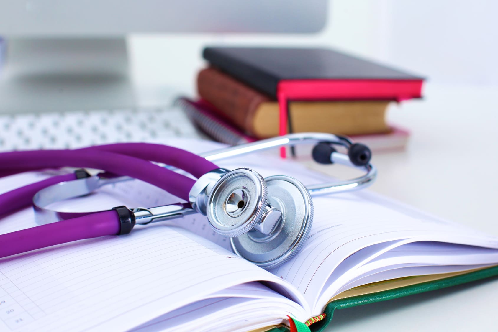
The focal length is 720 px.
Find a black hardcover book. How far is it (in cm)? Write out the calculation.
Location: (303, 67)
Opposite edges: (202, 55), (421, 78)
Span in pixels = √((421 - 202)² + (78 - 55)²) = 220 px
Real span ≈ 18.7 cm
Depth = focal length × real span / span in pixels = 720 × 18.7 / 220 = 61.2 cm
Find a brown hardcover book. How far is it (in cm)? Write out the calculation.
Location: (300, 112)
Opposite edges: (200, 96), (388, 126)
Span in pixels = √((388 - 200)² + (126 - 96)²) = 190 px
Real span ≈ 15.5 cm
Depth = focal length × real span / span in pixels = 720 × 15.5 / 190 = 58.7 cm
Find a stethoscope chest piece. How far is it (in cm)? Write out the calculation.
Location: (279, 225)
Opposite edges: (257, 264), (301, 183)
Span in pixels = √((301 - 257)² + (264 - 183)²) = 92 px
Real span ≈ 4.5 cm
Depth = focal length × real span / span in pixels = 720 × 4.5 / 92 = 35.2 cm
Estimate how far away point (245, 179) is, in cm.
33.5
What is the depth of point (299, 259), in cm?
34.7
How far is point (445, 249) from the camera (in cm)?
36.9
